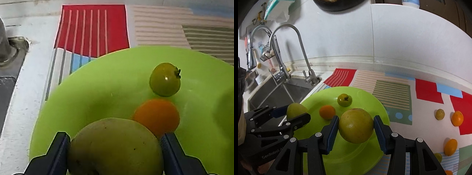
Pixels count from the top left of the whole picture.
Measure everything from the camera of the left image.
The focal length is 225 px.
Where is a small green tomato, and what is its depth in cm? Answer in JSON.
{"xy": [165, 78], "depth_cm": 19.0}
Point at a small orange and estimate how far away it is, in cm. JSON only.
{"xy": [157, 117], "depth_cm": 15.8}
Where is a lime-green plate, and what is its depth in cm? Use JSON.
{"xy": [103, 95], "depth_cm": 19.3}
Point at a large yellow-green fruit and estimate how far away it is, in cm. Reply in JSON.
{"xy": [116, 162], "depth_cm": 9.2}
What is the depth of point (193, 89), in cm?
21.0
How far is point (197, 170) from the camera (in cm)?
8.0
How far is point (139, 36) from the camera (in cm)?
27.7
